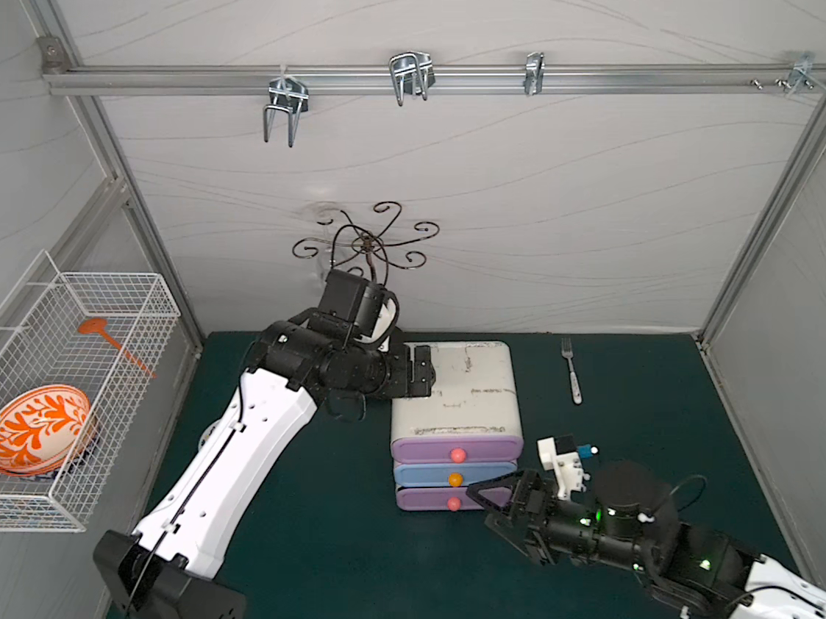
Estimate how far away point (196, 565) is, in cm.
42.8
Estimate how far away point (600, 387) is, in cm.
114.3
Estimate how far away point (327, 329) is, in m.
0.561
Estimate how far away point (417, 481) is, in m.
0.884
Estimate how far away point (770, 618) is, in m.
0.474
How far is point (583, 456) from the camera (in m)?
0.659
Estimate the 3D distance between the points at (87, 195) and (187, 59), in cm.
27.4
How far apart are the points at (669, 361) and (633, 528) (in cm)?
78.9
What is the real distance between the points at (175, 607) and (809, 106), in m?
1.136
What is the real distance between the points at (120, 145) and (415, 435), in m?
0.700
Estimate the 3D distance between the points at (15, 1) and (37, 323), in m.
0.441
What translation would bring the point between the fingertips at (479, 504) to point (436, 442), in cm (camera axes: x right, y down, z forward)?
-5.3, -6.6, 12.2
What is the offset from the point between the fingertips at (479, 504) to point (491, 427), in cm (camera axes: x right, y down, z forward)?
2.9, -8.7, 12.2
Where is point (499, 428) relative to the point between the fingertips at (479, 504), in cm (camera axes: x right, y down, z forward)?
4.0, -8.5, 12.2
